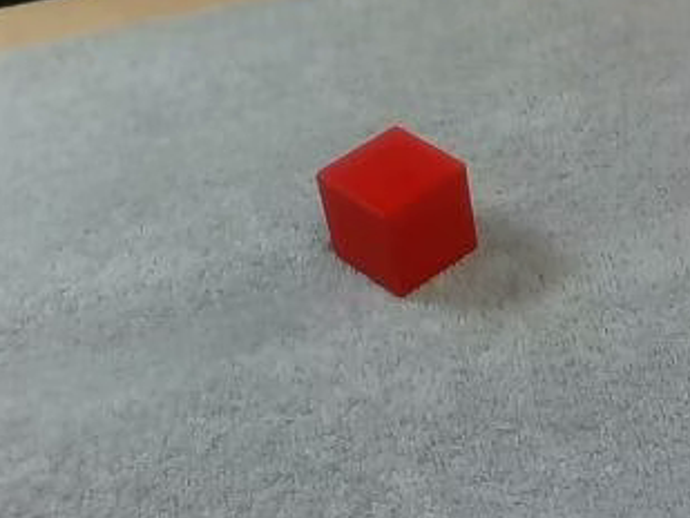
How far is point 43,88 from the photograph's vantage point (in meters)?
0.64

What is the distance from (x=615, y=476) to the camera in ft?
1.32

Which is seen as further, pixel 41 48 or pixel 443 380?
pixel 41 48

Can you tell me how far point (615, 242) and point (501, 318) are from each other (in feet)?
0.18

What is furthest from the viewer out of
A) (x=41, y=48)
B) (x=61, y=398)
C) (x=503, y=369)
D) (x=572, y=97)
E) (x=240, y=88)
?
(x=41, y=48)

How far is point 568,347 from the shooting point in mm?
450

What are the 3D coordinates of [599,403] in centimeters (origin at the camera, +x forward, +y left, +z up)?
(42.7, -8.1, -4.6)

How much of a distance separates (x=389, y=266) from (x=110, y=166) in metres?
0.16

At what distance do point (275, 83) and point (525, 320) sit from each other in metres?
0.20

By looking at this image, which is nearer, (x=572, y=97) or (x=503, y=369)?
(x=503, y=369)

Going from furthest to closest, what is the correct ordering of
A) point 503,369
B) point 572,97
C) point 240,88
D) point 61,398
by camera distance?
1. point 240,88
2. point 572,97
3. point 61,398
4. point 503,369

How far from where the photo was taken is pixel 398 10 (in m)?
0.64

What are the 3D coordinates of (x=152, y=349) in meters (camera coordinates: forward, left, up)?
(0.489, 0.067, -0.032)

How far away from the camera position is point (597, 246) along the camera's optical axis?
1.593ft

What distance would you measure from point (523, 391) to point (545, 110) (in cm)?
15.9

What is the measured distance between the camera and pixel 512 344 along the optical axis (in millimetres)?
456

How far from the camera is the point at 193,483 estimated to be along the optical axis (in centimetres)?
43.6

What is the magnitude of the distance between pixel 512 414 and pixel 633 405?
39mm

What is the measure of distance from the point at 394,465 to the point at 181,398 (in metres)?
0.08

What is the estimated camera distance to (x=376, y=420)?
44.1cm

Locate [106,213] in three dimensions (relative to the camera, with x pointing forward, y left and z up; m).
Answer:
(0.559, 0.095, 0.018)

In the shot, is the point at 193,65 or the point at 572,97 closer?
the point at 572,97

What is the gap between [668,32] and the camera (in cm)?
58.2
